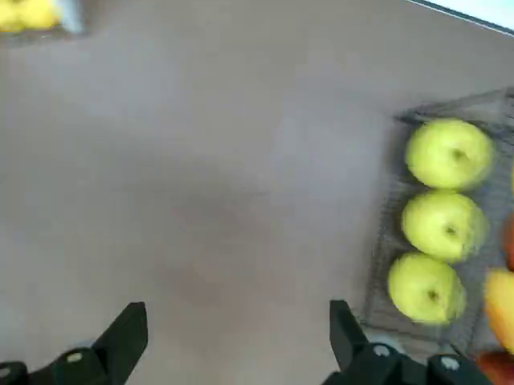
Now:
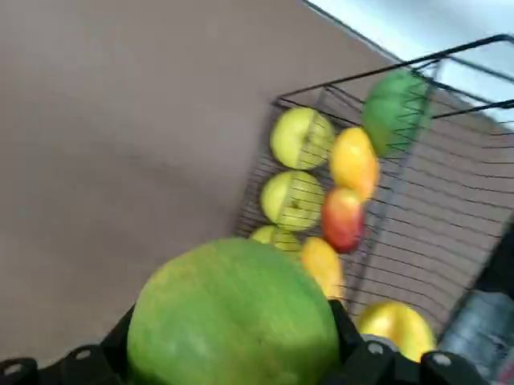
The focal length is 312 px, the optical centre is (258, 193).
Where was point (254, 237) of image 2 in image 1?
[401, 268]
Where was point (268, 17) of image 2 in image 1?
[384, 26]
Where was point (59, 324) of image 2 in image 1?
[197, 366]
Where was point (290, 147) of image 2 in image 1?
[436, 164]
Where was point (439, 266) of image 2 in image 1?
out of view
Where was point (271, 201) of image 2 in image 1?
[419, 227]
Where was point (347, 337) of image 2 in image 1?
on the gripper
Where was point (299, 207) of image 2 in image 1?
[455, 231]
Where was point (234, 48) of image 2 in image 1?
[349, 66]
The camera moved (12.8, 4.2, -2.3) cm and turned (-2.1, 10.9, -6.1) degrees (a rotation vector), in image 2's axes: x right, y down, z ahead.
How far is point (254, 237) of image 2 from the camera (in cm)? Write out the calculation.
Match in image 1: (401, 268)
Lens distortion: small
Without the rotation = (401, 268) rotated by (2.1, -10.9, 6.1) degrees = (326, 262)
Parallax in x = 326 − 254 = 72 px
Pixels from centre = 326 − 258 = 68 px
Depth = (focal length × move right − pixels from centre × move ahead) / parallax = (312 × 12.8 − 68 × (-2.3)) / 72 = (3993.6 − (-156.4)) / 72 = 4150 / 72 = 57.6 cm
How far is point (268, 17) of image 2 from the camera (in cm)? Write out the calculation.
Match in image 1: (384, 26)
Lens distortion: small
Without the rotation = (384, 26) rotated by (2.1, -10.9, 6.1) degrees = (337, 33)
Parallax in x = 337 − 268 = 69 px
Pixels from centre = 337 − 258 = 79 px
Depth = (focal length × move right − pixels from centre × move ahead) / parallax = (312 × 12.8 − 79 × (-2.3)) / 69 = (3993.6 − (-181.7)) / 69 = 4175.3 / 69 = 60.5 cm
